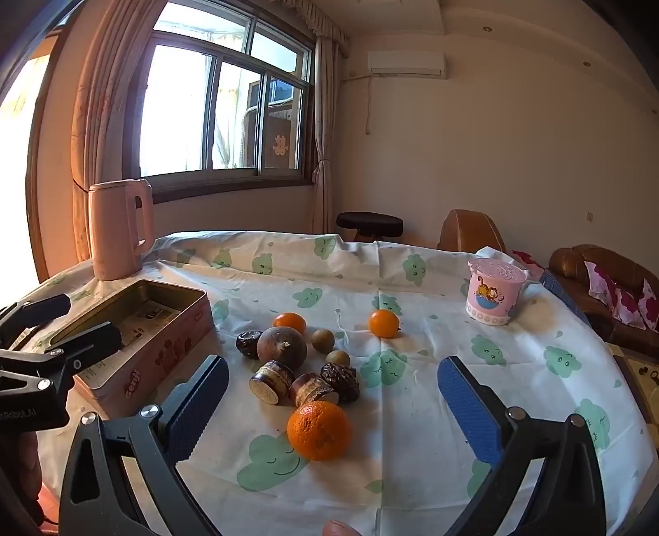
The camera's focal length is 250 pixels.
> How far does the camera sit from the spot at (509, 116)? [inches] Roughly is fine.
61
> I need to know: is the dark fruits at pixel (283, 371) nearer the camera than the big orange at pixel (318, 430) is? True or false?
False.
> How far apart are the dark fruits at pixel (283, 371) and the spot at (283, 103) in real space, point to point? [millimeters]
2421
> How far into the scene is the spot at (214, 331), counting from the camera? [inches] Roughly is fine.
12
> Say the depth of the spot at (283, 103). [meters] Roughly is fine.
1.85
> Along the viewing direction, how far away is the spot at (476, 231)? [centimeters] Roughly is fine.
120
